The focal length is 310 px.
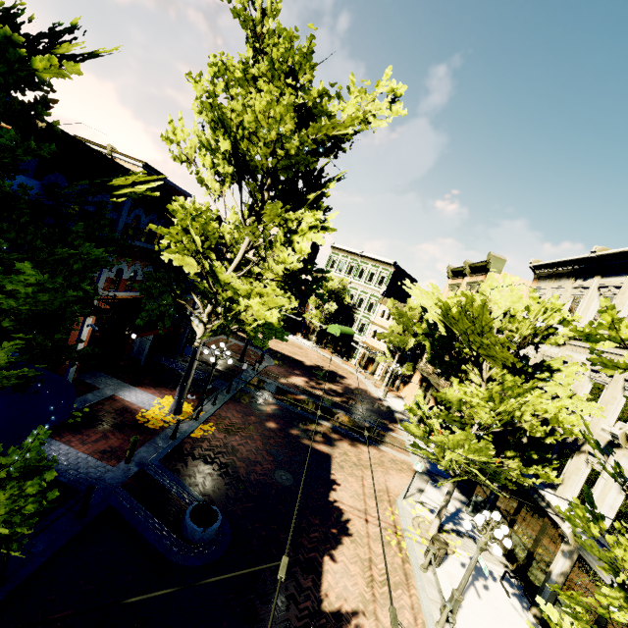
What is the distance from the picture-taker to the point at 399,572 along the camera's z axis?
1082 cm

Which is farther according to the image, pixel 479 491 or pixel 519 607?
pixel 479 491

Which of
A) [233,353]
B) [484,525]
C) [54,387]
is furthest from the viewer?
[233,353]

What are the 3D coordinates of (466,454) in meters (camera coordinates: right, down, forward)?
(5.54, 5.11, 11.41)

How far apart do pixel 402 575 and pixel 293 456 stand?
20.8 feet

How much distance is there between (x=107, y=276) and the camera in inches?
536

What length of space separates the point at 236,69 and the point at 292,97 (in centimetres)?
210

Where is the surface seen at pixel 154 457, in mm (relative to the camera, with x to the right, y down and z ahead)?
(-5764, 5197, 11352)

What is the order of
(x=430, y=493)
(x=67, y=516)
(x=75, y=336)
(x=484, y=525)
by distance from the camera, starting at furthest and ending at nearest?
(x=430, y=493), (x=75, y=336), (x=484, y=525), (x=67, y=516)

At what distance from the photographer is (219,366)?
22438 mm

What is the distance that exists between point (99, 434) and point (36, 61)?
12.1 m

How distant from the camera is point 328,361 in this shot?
38.2 meters

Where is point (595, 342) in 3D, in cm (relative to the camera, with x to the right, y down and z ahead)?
(450, 46, 503)

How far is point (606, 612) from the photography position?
372 cm

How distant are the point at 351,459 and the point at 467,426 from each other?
7165 mm

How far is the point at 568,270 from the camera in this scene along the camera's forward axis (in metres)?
16.9

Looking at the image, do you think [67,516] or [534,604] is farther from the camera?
[534,604]

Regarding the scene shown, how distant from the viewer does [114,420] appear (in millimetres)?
12516

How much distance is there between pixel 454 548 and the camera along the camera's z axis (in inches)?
511

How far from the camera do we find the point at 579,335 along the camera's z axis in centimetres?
514

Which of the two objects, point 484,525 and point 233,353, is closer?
point 484,525

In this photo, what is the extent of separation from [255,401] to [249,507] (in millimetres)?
8639

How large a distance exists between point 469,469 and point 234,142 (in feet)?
46.4
